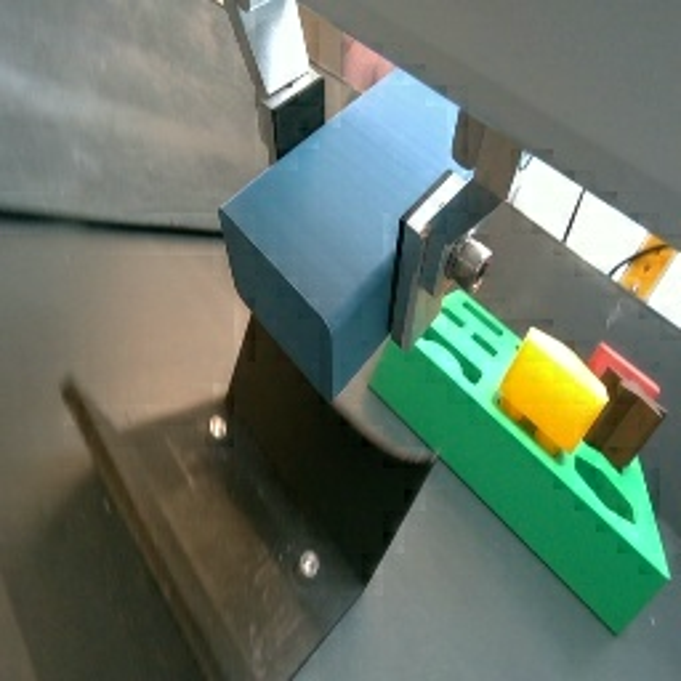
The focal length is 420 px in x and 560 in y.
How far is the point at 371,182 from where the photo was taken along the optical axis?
0.394 ft

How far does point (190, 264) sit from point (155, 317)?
8.2 cm

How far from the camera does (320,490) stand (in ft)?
0.732

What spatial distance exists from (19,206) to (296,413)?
228 millimetres

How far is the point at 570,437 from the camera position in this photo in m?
0.304

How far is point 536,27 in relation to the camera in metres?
0.057

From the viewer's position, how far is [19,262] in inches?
10.35

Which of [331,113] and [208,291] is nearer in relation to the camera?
[208,291]

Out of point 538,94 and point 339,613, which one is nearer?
point 538,94

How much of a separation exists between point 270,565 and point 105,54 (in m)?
0.346

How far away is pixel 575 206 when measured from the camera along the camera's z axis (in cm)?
67.6

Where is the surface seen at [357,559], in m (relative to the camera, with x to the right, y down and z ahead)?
(0.013, 0.085, 0.213)

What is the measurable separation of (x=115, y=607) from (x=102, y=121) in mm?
299

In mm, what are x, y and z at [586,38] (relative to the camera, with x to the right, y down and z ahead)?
(33, -30, 54)

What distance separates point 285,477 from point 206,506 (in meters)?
0.051

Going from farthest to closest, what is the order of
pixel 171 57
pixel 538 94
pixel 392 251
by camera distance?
pixel 171 57 → pixel 392 251 → pixel 538 94

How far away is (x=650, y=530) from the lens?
0.310m

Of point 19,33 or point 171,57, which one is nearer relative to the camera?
point 19,33

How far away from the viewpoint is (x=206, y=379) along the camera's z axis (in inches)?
10.73

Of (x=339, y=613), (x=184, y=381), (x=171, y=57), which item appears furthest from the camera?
(x=171, y=57)

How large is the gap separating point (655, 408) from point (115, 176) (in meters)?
0.478

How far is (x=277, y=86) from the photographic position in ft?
0.425

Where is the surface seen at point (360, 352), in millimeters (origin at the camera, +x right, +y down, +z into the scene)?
(8, 3, 124)
